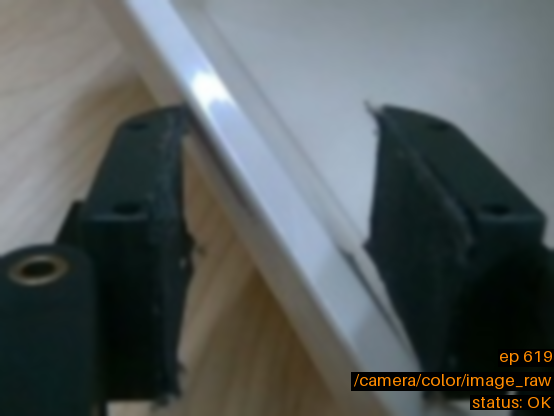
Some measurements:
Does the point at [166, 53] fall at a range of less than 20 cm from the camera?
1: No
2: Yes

2

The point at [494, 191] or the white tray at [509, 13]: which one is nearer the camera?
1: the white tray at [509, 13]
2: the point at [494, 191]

2

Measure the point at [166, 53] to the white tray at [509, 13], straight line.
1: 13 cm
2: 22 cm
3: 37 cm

1

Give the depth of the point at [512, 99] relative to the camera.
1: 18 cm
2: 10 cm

1

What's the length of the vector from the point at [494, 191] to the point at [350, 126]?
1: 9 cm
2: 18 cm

1

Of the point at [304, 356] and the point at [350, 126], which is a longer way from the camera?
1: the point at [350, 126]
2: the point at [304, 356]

1

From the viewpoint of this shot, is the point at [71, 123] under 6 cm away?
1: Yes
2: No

2

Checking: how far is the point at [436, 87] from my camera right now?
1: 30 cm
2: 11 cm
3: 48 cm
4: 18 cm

4

